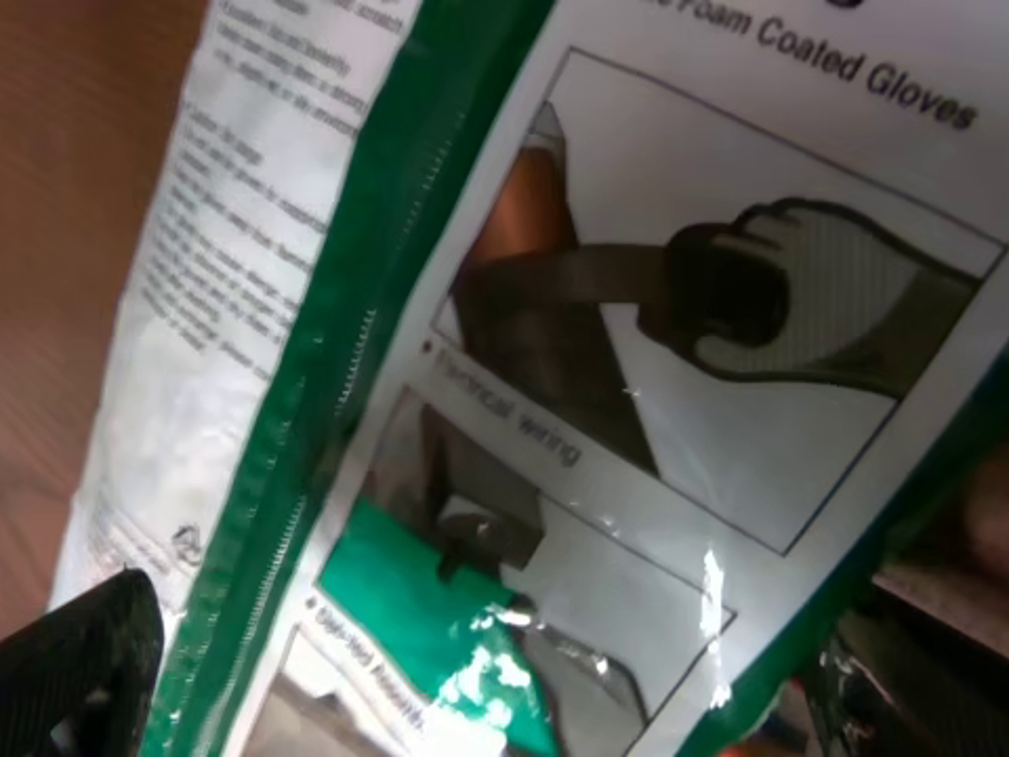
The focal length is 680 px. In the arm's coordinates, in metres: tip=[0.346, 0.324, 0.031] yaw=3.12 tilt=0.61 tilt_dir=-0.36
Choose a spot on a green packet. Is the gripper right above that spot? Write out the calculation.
Green packet: pixel (598, 318)
Where the gripper would land: (462, 624)
Error right in the picture ≈ 0.015 m
Error up in the picture ≈ 0.043 m
Picture right, in the arm's axes = (cos(yaw), sin(yaw)) = (cos(3.12), sin(3.12)) = (-1.000, 0.022)
Picture up, in the arm's axes = (-sin(yaw), cos(yaw)) = (-0.022, -1.000)
Move = error right * picture right + error up * picture up = 0.015 * (-1.000, 0.022) + 0.043 * (-0.022, -1.000) = (-0.016, -0.043) m
Goal = tip + move = (0.346, 0.324) + (-0.016, -0.043) = (0.330, 0.281) m
Distance to move = sqrt((-0.016)^2 + (-0.043)^2) = 0.046 m
Lined up (within 0.02 m)? 0.046 >= 0.02, so no
